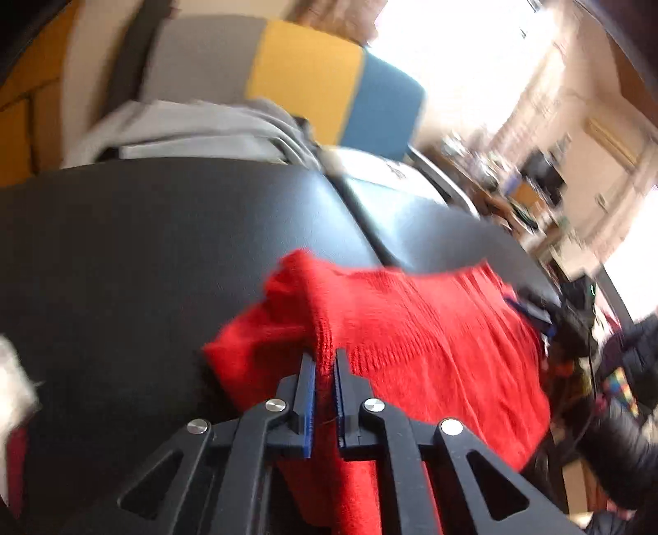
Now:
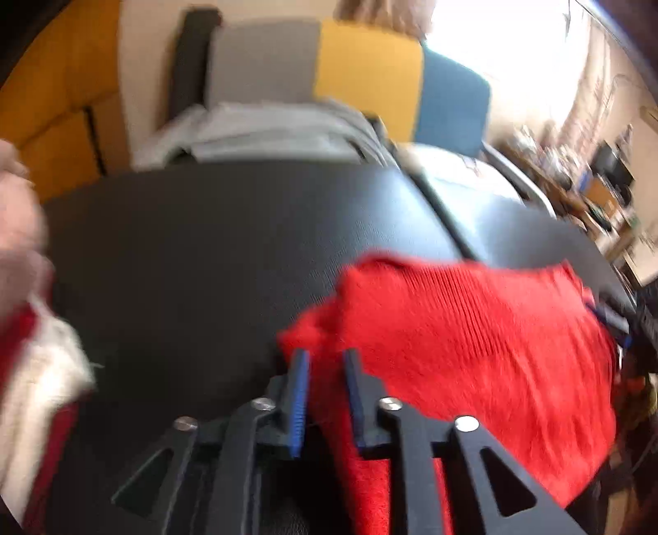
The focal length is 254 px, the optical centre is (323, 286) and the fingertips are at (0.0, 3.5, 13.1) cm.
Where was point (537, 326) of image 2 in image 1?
[459, 323]
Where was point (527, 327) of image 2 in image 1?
[451, 324]
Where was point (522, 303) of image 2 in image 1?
[444, 301]
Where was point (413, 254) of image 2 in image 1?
[328, 255]
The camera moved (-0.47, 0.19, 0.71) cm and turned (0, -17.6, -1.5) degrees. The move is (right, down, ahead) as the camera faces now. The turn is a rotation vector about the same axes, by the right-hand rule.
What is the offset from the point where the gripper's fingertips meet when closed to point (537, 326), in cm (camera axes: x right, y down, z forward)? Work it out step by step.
Same point in image 1: (459, 323)
Lens distortion: too large to triangulate
Depth ≈ 15.8 cm
Right of the camera ≈ 18.3 cm
Down from the camera ≈ 3.4 cm
From the fingertips = (right, down, depth) - fingertips = (18.3, 3.4, 15.8) - (0.0, 3.5, 13.1) = (18.3, -0.1, 2.7) cm
If I closed now, would that point be between the fingertips? no
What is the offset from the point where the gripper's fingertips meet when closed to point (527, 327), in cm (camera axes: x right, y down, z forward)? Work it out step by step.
Same point in image 1: (451, 324)
Lens distortion: too large to triangulate
Depth ≈ 15.7 cm
Right of the camera ≈ 16.8 cm
Down from the camera ≈ 3.4 cm
From the fingertips = (right, down, depth) - fingertips = (16.8, 3.4, 15.7) - (0.0, 3.5, 13.1) = (16.8, -0.1, 2.6) cm
If I closed now, would that point be between the fingertips? no
